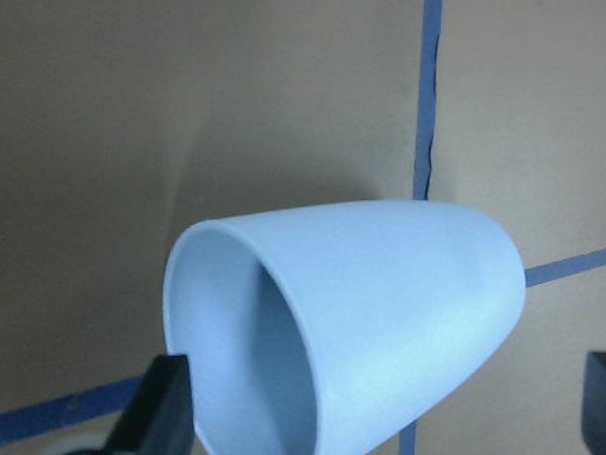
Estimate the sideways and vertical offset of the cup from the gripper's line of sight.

left: 1.5 cm, up: 1.2 cm

